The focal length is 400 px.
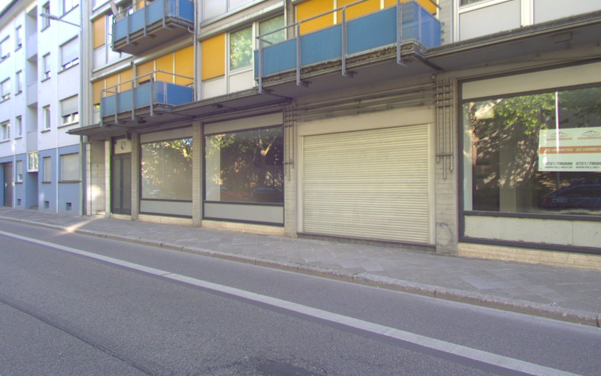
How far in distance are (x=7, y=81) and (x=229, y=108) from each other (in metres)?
23.6

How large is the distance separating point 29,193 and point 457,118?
25.3 m

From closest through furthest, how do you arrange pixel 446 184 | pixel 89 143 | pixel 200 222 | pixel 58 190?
1. pixel 446 184
2. pixel 200 222
3. pixel 89 143
4. pixel 58 190

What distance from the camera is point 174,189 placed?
1672 centimetres

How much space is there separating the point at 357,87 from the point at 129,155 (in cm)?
1049

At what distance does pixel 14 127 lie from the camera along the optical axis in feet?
81.8

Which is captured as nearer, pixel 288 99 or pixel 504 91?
pixel 504 91

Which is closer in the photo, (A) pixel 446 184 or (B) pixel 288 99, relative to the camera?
(A) pixel 446 184

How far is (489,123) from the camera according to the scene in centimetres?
1244

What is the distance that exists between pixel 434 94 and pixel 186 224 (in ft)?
29.3

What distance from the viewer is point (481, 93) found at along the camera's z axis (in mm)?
7721

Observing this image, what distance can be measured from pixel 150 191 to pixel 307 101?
872 cm

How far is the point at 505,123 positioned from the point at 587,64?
18.2ft

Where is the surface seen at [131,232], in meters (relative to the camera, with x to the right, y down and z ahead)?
(-5.33, 1.37, 12.43)

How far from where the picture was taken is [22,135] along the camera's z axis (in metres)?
23.8

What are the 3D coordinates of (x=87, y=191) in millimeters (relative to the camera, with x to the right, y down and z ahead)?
(-9839, 136, 18043)

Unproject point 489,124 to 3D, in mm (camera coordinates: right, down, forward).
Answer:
(5675, -1853, 12465)

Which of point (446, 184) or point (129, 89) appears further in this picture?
point (129, 89)

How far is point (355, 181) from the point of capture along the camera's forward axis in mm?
9486

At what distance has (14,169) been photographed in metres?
24.9

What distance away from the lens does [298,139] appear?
1046cm

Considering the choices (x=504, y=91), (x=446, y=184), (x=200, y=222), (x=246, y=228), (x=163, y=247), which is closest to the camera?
(x=504, y=91)

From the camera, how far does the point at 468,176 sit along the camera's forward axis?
322 inches
